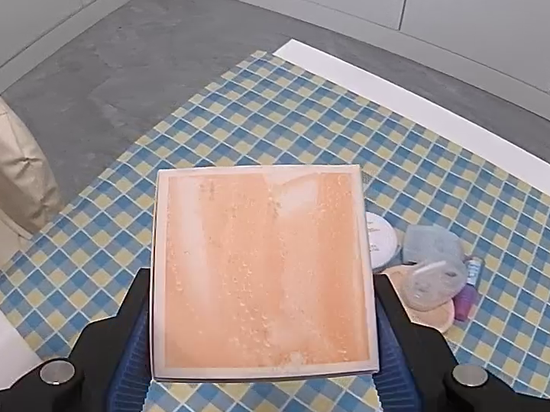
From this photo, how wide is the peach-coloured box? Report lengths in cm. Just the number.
4.9
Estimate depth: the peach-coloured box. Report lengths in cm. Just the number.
10.4
